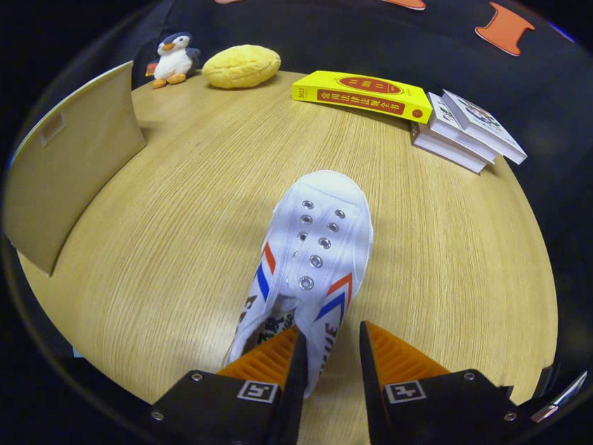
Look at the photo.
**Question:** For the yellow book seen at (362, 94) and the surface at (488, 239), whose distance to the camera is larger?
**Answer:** the yellow book seen at (362, 94)

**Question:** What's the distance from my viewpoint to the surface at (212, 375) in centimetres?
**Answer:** about 7.4 cm

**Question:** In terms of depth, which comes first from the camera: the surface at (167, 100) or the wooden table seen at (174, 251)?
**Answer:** the wooden table seen at (174, 251)

